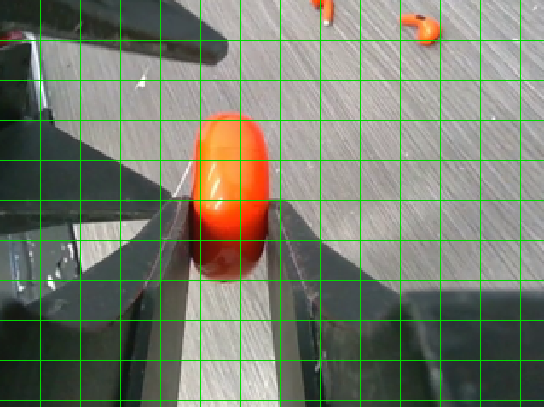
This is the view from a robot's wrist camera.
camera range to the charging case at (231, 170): 13.1 cm
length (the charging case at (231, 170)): 4.5 cm
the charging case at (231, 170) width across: 2.0 cm
